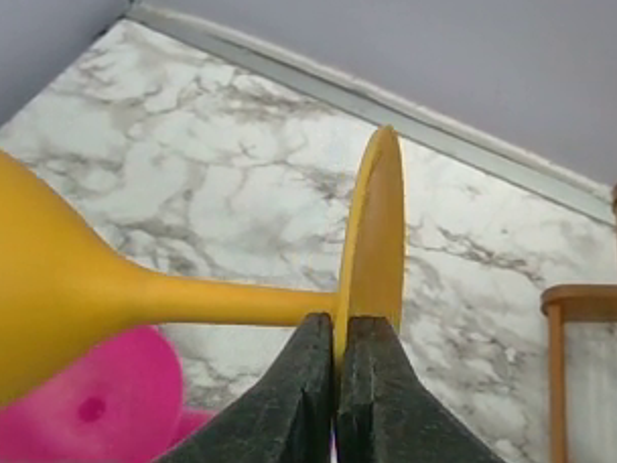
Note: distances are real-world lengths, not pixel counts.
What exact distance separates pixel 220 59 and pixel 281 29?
0.079 meters

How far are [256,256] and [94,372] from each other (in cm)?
39.8

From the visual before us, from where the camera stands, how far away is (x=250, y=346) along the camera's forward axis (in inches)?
26.11

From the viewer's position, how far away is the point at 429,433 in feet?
0.292

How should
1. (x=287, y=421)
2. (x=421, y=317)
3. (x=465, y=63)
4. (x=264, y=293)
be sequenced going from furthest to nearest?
(x=465, y=63) → (x=421, y=317) → (x=264, y=293) → (x=287, y=421)

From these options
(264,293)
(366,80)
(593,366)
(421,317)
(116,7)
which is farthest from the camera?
(116,7)

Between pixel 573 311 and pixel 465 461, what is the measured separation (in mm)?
551

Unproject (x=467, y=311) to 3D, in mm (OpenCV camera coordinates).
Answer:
(129, 65, 637)

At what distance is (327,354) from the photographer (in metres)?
0.122

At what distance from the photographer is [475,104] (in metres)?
0.723

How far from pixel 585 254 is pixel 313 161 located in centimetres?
26.7

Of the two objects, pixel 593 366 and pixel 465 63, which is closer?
pixel 593 366

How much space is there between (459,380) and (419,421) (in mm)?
531

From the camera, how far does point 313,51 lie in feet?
2.736

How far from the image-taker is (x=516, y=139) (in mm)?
720

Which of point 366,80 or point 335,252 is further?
point 366,80

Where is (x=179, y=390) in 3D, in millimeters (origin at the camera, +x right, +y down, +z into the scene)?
(-47, 59, 303)

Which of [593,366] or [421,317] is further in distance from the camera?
[421,317]

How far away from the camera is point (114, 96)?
2.869 feet

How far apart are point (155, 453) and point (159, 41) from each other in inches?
27.28

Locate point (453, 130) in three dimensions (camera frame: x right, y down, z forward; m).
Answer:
(0.138, -0.095, 0.750)

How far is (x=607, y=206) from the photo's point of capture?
66.7cm

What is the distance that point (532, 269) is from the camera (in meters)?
0.646
